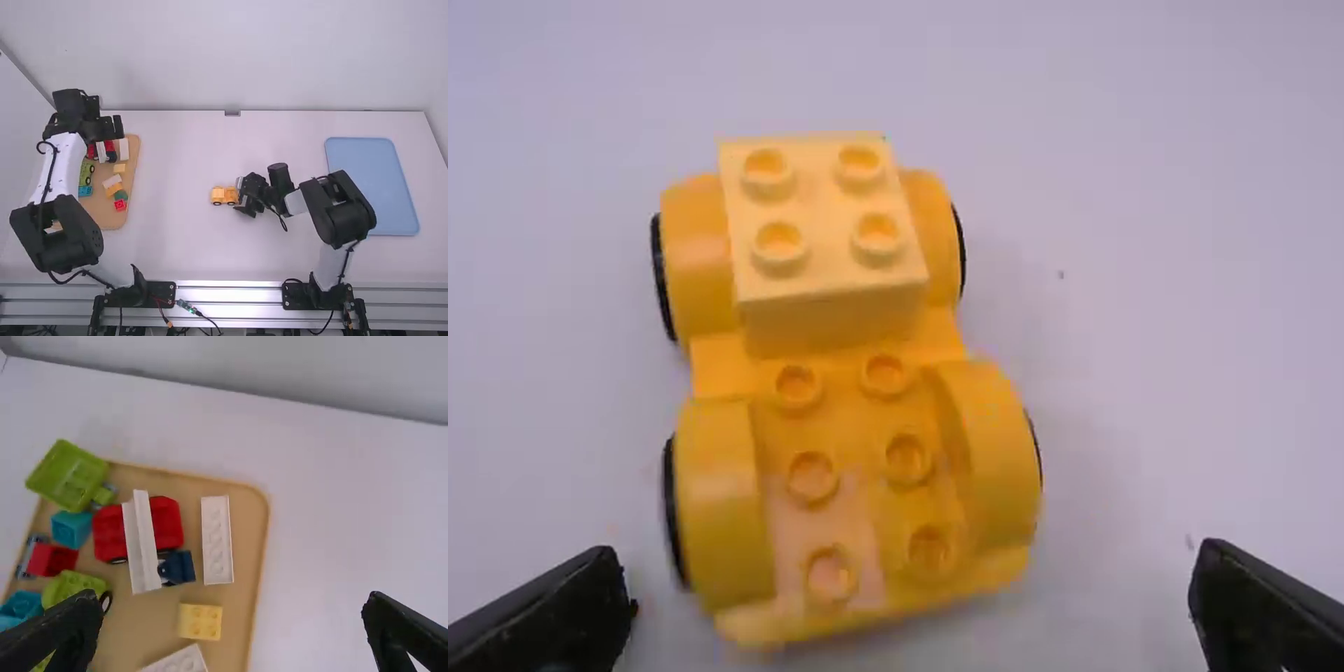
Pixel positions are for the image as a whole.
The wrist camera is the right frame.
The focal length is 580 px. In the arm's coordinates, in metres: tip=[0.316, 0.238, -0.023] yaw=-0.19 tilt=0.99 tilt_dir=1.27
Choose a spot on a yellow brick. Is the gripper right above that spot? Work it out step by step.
Yellow brick: pixel (824, 283)
Where the gripper would land: (909, 575)
Gap right in the image ≈ -0.017 m
Gap up in the image ≈ 0.042 m
Image right, in the arm's axes = (cos(yaw), sin(yaw)) = (cos(-0.19), sin(-0.19)) = (0.982, -0.189)
Image up, in the arm's axes = (-sin(yaw), cos(yaw)) = (0.189, 0.982)
Move = gap right × image right + gap up × image up = -0.017 × (0.982, -0.189) + 0.042 × (0.189, 0.982) = (-0.009, 0.044) m
Target = tip + move = (0.316, 0.238) + (-0.009, 0.044) = (0.307, 0.282) m
Distance to move = √((-0.009)² + 0.044²) = 0.045 m
Lined up (within 0.02 m)? 0.045 ≥ 0.02, so no
